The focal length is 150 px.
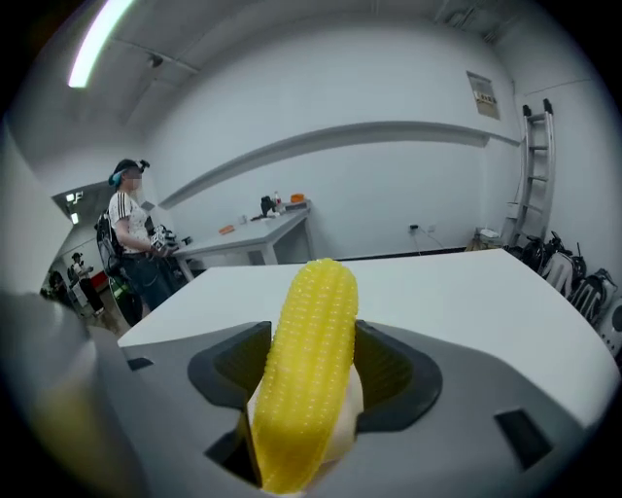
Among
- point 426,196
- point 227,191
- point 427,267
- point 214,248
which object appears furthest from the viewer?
point 227,191

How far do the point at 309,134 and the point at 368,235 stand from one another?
1.237 m

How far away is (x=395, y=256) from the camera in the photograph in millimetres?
1635

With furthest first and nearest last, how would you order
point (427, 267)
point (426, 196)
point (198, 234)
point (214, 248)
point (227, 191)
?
point (198, 234)
point (227, 191)
point (426, 196)
point (214, 248)
point (427, 267)

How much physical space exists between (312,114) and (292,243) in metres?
1.423

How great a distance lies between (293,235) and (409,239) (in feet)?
4.518

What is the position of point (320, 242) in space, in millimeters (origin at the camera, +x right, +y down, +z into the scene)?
(91, -74, 1755)

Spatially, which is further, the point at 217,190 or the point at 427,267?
the point at 217,190

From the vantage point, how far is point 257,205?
1692 mm

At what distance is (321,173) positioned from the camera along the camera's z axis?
56.17 inches

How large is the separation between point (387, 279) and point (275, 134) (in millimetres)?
1642

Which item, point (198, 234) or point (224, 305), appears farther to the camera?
point (198, 234)

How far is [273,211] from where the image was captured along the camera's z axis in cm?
143.5

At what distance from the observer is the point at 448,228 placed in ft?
4.514

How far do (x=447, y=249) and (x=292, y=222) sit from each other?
73.94 inches

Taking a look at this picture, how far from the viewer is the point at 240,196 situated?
1.678 meters

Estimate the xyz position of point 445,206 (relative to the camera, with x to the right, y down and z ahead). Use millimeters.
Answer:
(1504, -478, 1294)

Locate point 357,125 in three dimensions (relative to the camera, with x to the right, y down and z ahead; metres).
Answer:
(0.418, -1.156, 1.114)

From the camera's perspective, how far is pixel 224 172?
1579mm

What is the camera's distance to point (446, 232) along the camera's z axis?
1.402 metres

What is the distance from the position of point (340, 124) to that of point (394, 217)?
1.090 metres

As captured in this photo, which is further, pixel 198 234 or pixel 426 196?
pixel 198 234

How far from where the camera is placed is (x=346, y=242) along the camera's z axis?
1694 millimetres
